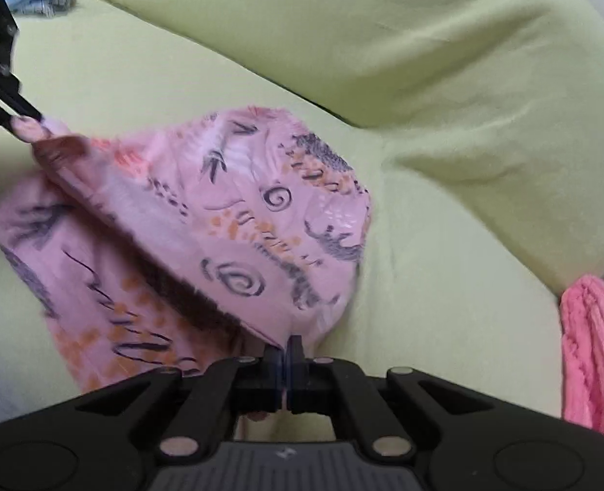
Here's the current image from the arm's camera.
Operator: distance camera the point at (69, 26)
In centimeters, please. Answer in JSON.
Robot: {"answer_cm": 44.7}
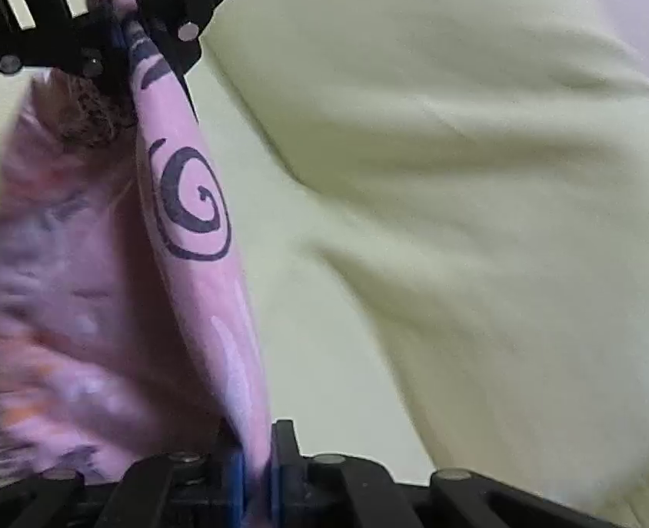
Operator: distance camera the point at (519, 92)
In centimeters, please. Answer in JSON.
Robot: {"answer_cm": 58.7}
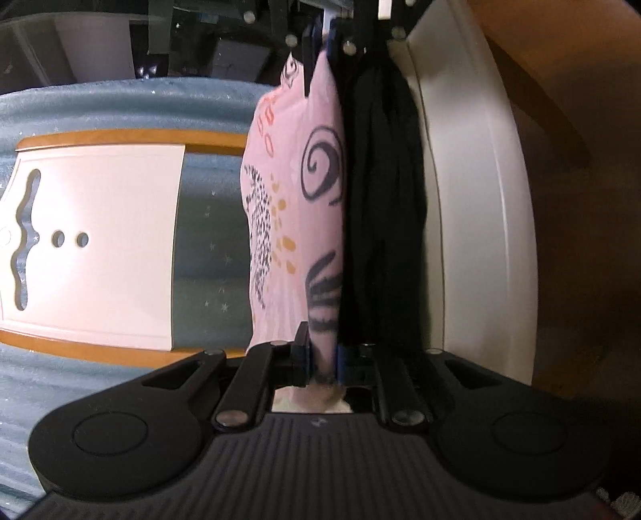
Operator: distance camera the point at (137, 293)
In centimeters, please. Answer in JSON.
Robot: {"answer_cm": 38.6}
